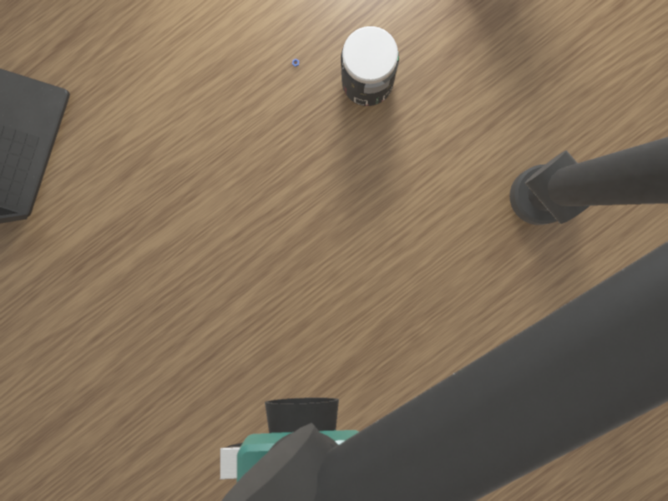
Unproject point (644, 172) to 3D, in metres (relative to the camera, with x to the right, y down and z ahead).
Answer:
(0.229, -0.058, 0.430)

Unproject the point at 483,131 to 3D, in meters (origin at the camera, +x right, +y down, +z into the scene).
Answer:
(0.225, -0.179, 0.872)

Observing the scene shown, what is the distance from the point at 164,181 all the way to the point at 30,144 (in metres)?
0.208

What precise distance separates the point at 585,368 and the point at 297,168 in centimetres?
70.0

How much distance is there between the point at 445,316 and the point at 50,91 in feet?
2.250

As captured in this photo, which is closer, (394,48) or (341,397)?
(394,48)

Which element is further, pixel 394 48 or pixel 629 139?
pixel 629 139

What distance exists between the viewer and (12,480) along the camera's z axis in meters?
0.879

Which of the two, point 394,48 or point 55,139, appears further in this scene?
point 55,139

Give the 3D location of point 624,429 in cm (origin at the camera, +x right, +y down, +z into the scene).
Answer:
(42.8, 26.4, 85.5)

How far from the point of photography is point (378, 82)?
0.777 m

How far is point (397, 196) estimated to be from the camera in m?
0.873

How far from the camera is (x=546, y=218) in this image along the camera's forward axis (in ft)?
2.727

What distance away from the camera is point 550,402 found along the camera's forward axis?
0.220 m

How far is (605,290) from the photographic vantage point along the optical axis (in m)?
0.224

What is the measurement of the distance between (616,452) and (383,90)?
24.70 inches

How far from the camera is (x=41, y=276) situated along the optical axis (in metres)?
0.886

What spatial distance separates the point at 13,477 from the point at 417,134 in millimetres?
801

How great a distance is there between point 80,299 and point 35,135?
25.7 centimetres

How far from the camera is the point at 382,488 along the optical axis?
0.249 metres

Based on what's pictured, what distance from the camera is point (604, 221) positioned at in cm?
86.3
